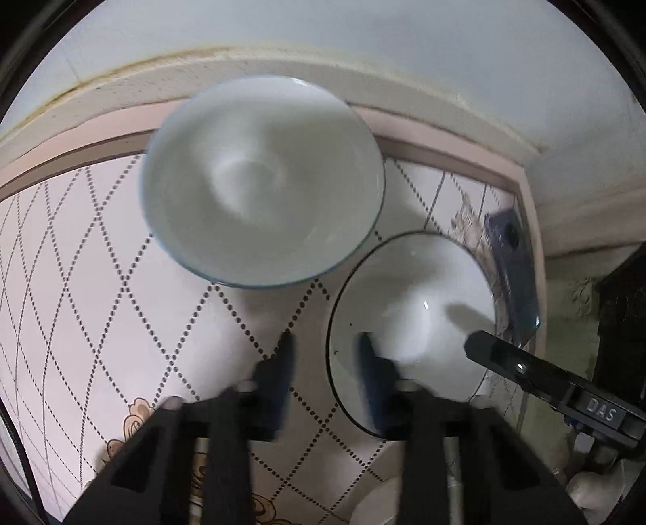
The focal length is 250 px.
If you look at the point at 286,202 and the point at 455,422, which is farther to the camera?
the point at 286,202

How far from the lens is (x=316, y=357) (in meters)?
0.168

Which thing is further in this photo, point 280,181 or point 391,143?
point 391,143

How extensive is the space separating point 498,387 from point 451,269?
17.0 cm

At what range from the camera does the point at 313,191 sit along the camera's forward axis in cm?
17.2

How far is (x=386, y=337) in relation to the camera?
18.1 cm

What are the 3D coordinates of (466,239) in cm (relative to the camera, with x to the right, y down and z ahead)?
(13.9, -3.7, 21.5)

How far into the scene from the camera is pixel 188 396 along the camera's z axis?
141 millimetres

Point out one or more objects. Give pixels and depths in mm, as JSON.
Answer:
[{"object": "white tablecloth", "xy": [121, 283], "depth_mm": 135}]

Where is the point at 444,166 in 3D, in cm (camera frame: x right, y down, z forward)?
(12.4, -11.4, 21.9)

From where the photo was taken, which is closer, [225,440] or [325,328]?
[225,440]

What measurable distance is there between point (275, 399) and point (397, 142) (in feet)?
0.758

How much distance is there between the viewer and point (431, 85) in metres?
0.175

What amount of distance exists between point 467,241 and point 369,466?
230 millimetres

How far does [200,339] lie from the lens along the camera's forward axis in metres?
0.148

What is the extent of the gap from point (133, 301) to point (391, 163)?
237 millimetres

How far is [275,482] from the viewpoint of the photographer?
5.77 inches

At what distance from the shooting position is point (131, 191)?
141 mm
